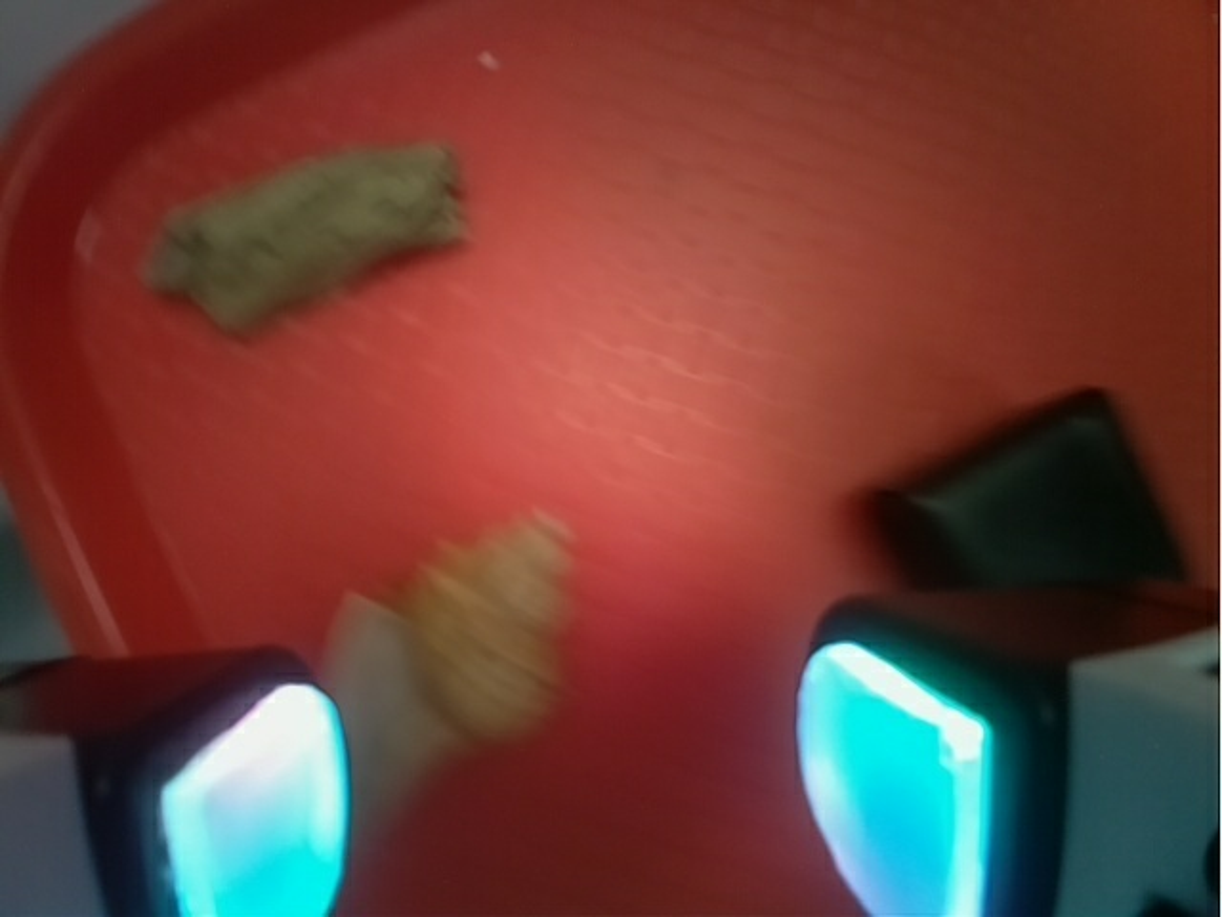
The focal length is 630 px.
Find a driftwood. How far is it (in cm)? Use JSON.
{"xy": [308, 234], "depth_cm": 11.9}
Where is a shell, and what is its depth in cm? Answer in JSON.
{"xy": [480, 619], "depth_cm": 9.8}
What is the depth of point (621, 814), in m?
0.123
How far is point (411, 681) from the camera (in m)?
0.102
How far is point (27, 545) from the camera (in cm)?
11.1
